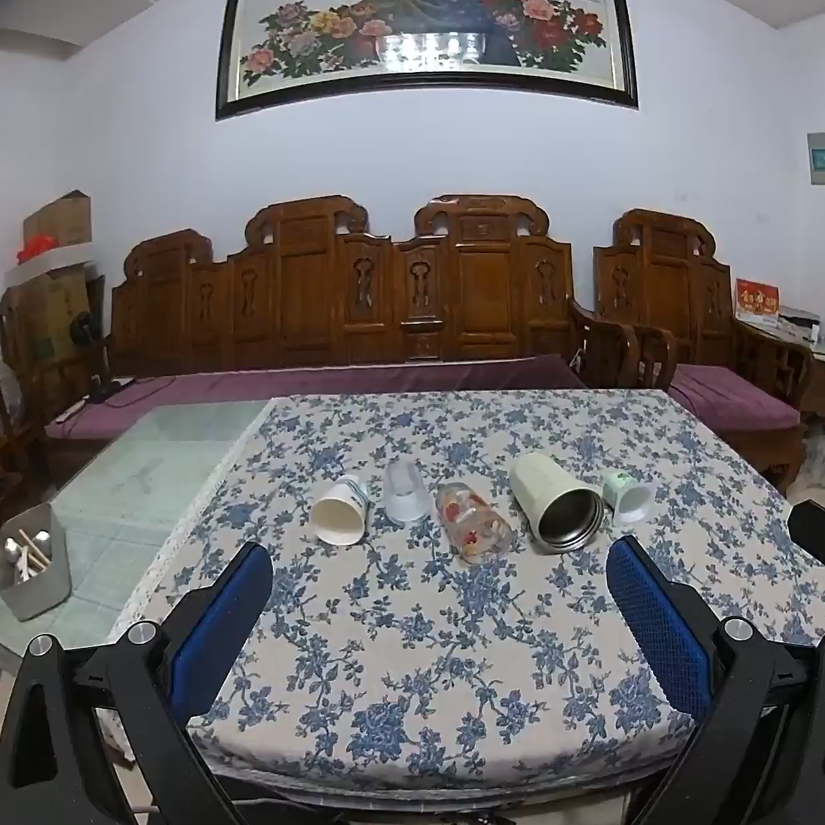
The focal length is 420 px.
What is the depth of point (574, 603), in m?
0.412
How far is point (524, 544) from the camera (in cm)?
50.7
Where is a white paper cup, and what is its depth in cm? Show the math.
Position in the image: (341, 511)
Endpoints: (324, 493), (363, 536)
Apparent size = √((363 - 324)² + (536 - 493)²) = 58 px
True size ≈ 7.1 cm
Distance from the camera = focal length × true size / apparent size = 420 × 7.1 / 58 = 51.4 cm
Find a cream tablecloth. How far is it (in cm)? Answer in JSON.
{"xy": [441, 656], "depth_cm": 35.8}
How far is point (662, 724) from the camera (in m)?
0.262
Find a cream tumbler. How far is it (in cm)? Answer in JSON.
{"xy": [553, 501], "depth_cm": 45.4}
